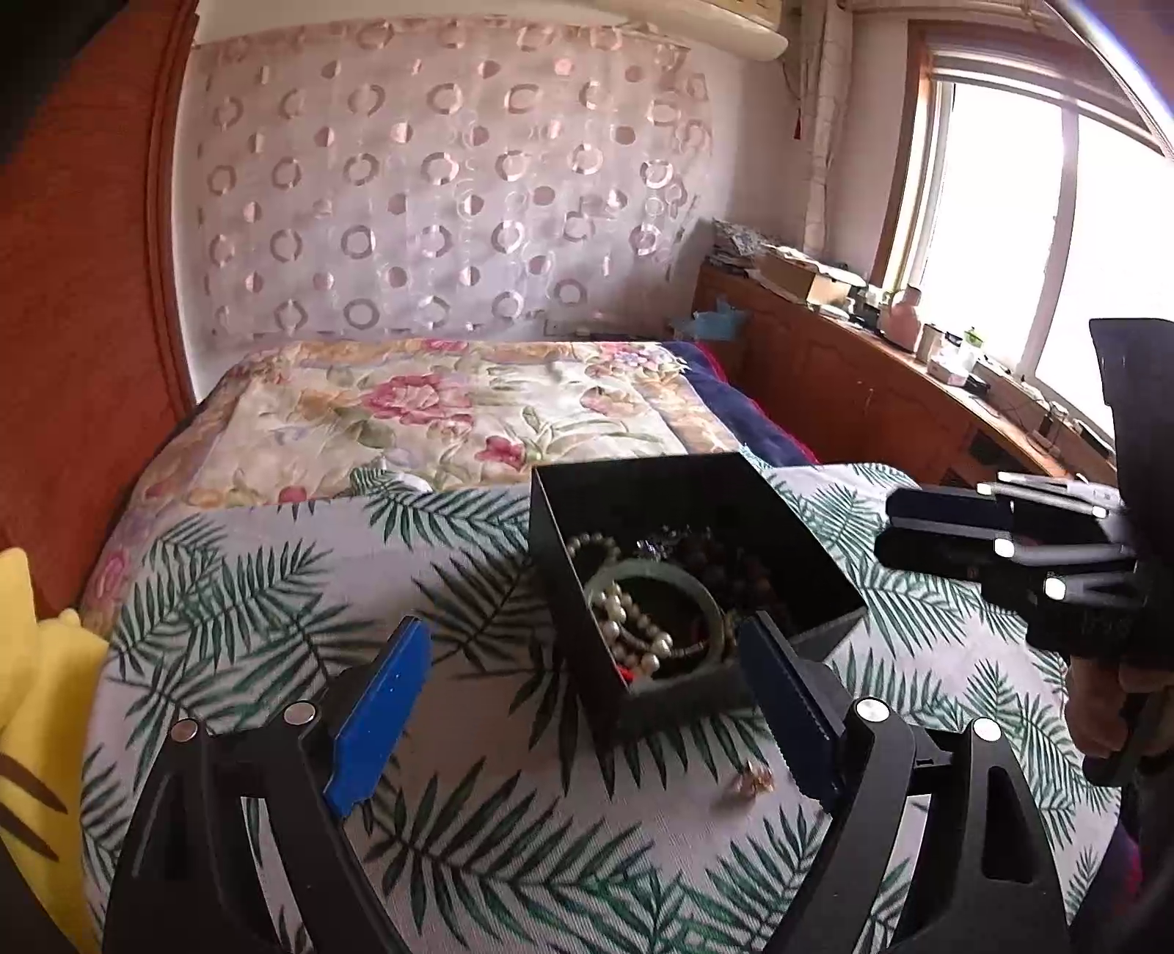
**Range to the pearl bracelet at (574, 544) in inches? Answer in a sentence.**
From where the picture was taken, the pearl bracelet at (574, 544) is about 10 inches away.

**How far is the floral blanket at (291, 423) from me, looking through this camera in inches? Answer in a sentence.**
The floral blanket at (291, 423) lies at roughly 31 inches from the camera.

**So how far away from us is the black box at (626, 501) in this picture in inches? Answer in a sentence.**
The z-distance from the camera to the black box at (626, 501) is 10 inches.

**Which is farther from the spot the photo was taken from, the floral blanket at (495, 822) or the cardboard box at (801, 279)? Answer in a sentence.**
Between the floral blanket at (495, 822) and the cardboard box at (801, 279), the greater distance from the camera belongs to the cardboard box.

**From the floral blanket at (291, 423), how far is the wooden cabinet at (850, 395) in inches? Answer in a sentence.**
A straight line from the floral blanket at (291, 423) to the wooden cabinet at (850, 395) would be 63 inches long.

